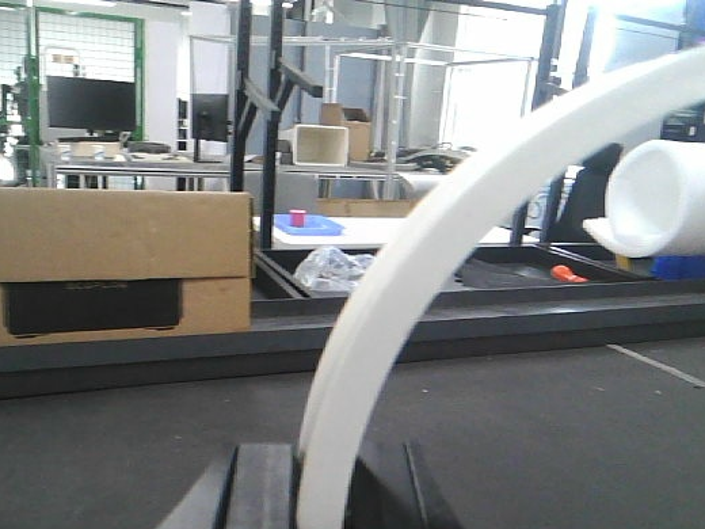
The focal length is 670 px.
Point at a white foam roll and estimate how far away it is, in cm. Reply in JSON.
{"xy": [689, 197], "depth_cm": 164.4}
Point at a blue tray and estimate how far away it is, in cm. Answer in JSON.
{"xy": [307, 224], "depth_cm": 240.8}
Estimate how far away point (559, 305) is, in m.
1.404
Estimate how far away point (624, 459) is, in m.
0.877
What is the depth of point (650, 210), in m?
1.826
